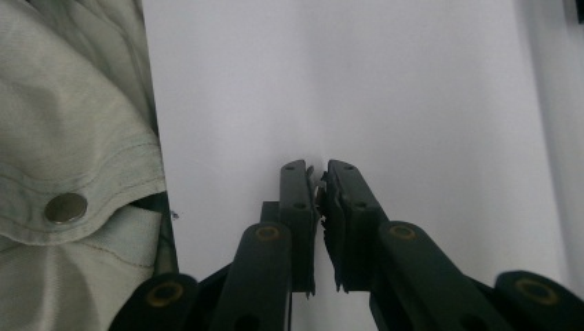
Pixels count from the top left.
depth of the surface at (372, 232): 7.2 centimeters
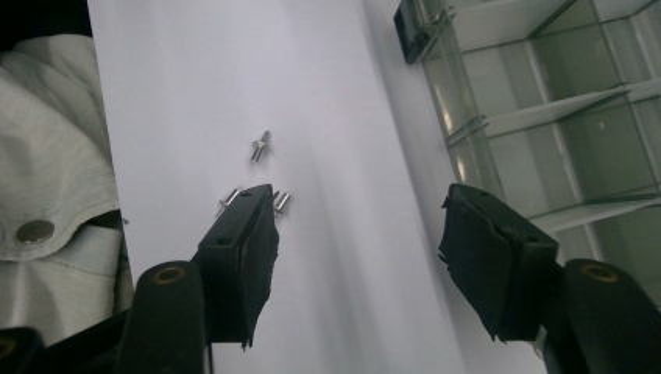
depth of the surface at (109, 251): 18.2 centimeters
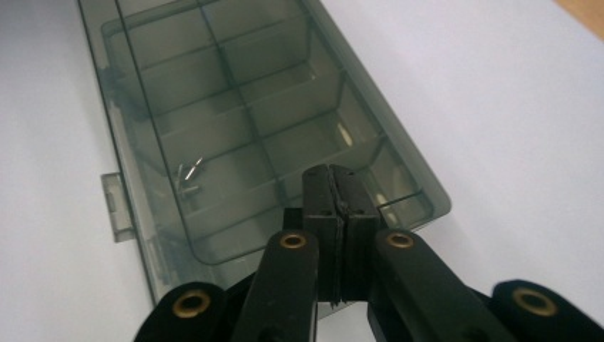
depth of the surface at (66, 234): 19.0 centimeters
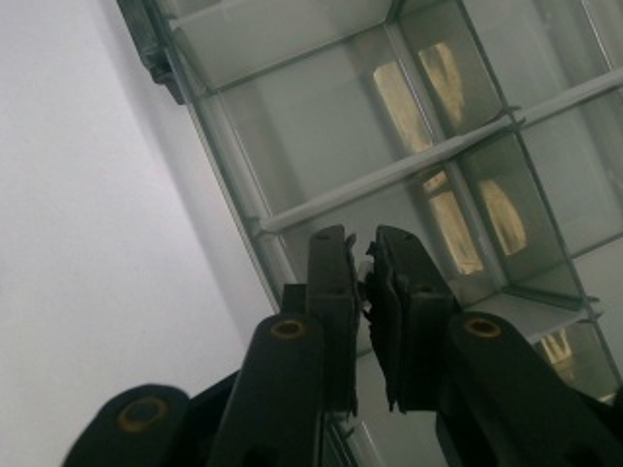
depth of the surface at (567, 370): 13.8 centimeters
